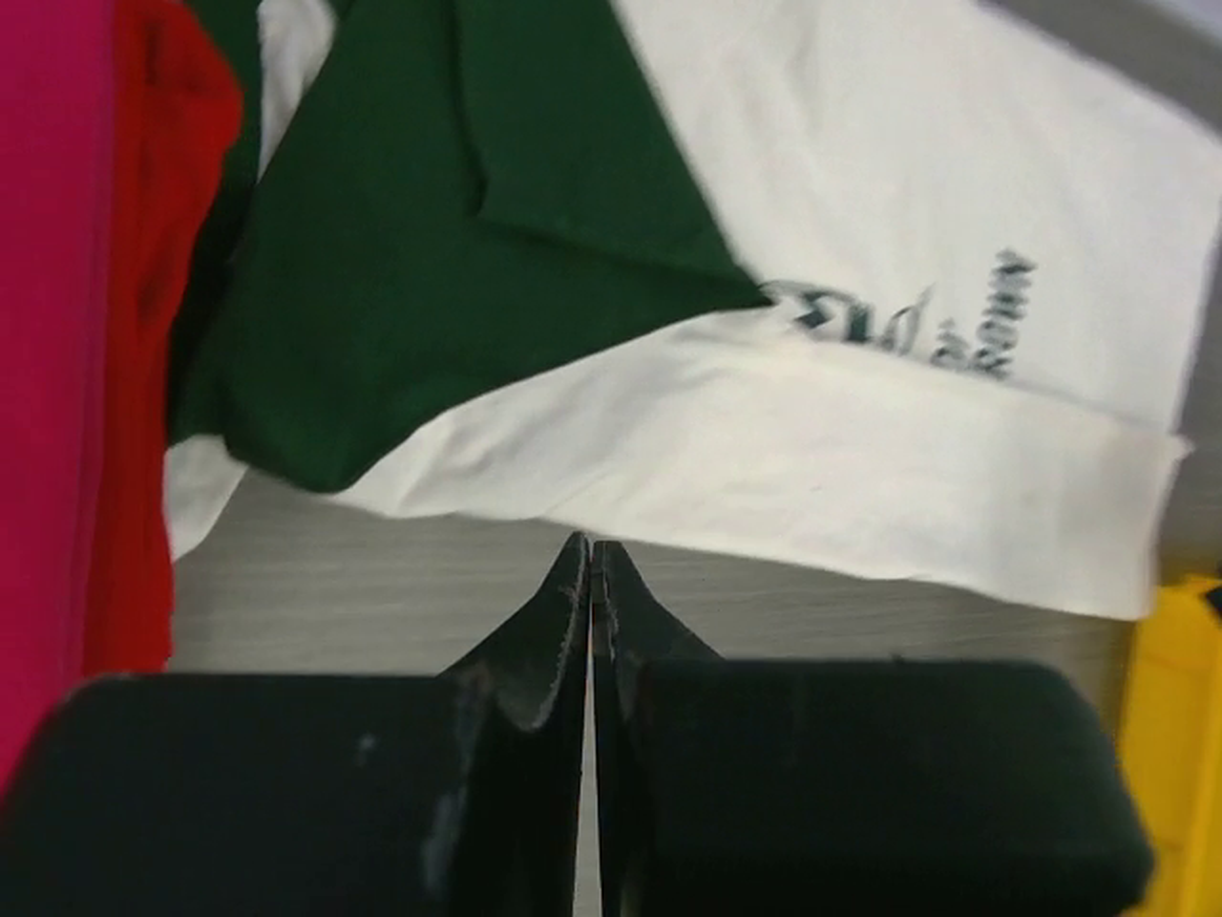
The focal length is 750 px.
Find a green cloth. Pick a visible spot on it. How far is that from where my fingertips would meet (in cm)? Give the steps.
Where the fingertips would meet: at (596, 554), depth ~ 14.9 cm
Green cloth: at (482, 214), depth ~ 29.4 cm
Forward = object depth - fingertip depth = 29.4 - 14.9 = 14.5 cm
Right of the fingertips ~ -4.8 cm
Down from the fingertips ~ -11.5 cm
Straight-line distance = sqrt(forward**2 + right**2 + down**2) = sqrt(14.5**2 + (-4.8)**2 + (-11.5)**2) = 19.1 cm
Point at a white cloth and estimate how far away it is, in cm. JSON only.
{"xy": [951, 195], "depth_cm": 41.3}
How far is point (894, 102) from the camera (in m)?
0.382
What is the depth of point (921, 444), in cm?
42.2
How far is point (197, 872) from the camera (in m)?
0.029
